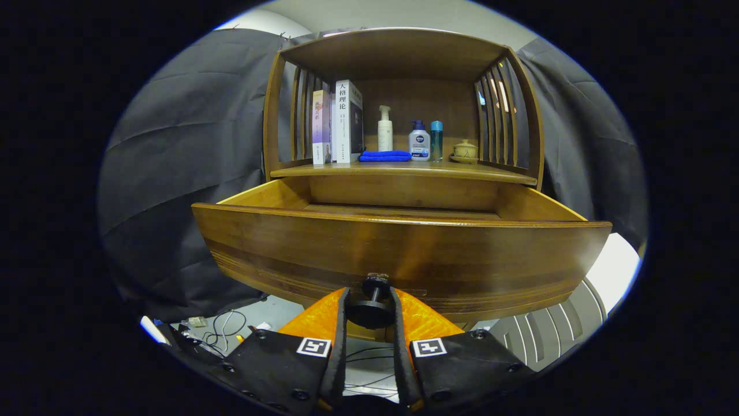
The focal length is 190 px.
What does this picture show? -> A gripper with orange fingers is at the knob of an open wooden drawer, below a shelf holding books, bottles, a blue cloth and a small lidded pot.
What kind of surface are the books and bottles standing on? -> A wooden shelf
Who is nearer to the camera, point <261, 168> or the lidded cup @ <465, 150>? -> the lidded cup @ <465, 150>
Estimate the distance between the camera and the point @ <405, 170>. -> 12.1 in
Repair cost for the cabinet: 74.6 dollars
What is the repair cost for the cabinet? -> 74.6 dollars
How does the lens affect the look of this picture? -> It gives a curved, fisheye view with black around the edges.
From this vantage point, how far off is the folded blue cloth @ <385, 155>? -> 18.8 in
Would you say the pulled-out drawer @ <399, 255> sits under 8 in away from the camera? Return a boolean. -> true
